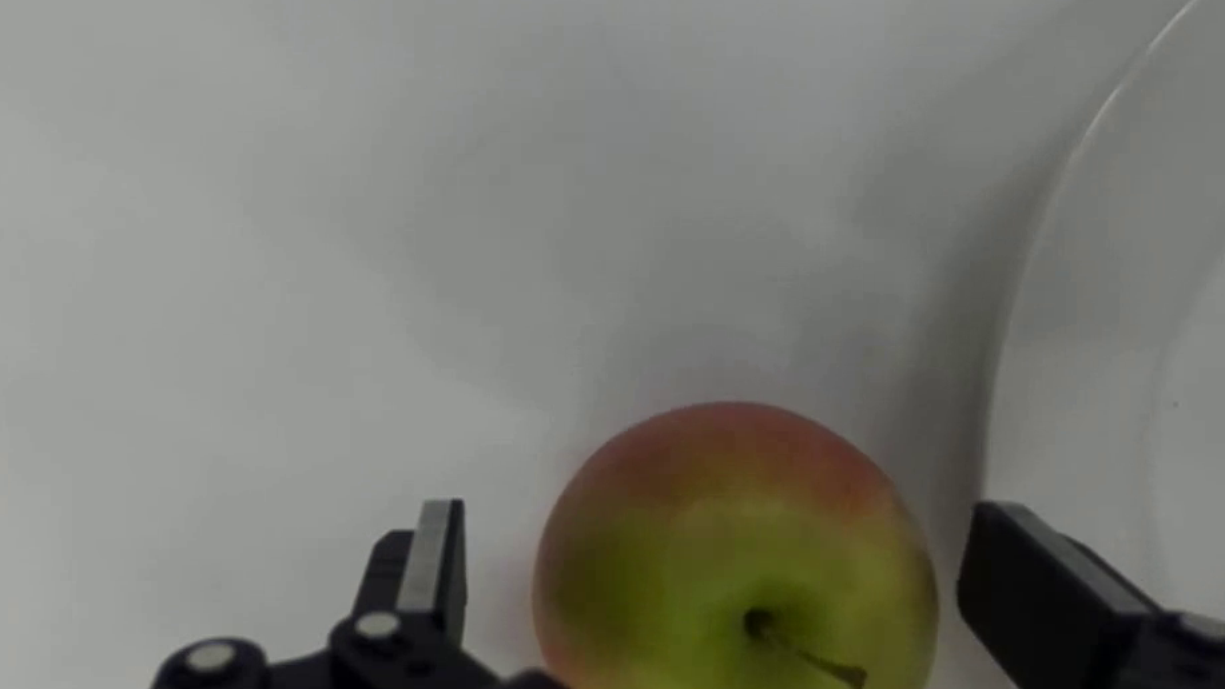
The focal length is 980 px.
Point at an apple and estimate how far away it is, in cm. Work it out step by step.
Location: (702, 540)
Endpoints: (533, 579), (933, 572)
Size in pixels = √((933 − 533)² + (579 − 572)²) = 400 px
True size ≈ 6.7 cm
Depth = focal length × true size ÷ size in pixels = 980 × 6.7 ÷ 400 = 16.4 cm
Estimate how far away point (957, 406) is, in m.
0.213
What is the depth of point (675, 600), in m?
0.153
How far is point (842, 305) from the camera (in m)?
0.210
